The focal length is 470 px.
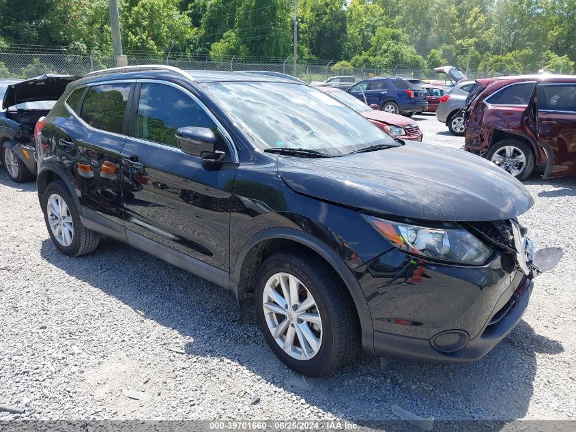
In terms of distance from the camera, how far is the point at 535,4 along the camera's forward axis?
74965mm

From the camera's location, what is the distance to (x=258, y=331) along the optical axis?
3383 mm

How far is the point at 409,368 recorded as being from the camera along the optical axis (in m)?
2.98

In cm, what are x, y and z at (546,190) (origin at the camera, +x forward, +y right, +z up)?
(728, 399, 39)

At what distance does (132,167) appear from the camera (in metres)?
3.68

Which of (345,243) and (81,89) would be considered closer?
(345,243)

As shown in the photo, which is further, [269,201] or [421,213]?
[269,201]

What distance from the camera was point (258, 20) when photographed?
153ft

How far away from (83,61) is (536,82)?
19130mm

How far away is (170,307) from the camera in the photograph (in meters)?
3.75

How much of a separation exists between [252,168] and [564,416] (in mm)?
2237

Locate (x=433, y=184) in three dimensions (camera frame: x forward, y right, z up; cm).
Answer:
(261, 80, 17)

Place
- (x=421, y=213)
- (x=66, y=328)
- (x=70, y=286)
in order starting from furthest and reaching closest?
(x=70, y=286)
(x=66, y=328)
(x=421, y=213)

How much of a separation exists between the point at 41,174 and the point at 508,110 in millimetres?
7089

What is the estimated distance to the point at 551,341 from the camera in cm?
326

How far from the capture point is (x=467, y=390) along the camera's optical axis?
2.78 m

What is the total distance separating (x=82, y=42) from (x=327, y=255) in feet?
111

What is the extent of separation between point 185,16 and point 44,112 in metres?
37.7

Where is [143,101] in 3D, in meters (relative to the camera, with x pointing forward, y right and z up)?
(3.76, -1.15, 0.92)

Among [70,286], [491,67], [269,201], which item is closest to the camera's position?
[269,201]

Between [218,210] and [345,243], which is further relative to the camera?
[218,210]

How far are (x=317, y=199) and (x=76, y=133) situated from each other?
9.15ft

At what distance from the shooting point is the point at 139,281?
424 centimetres
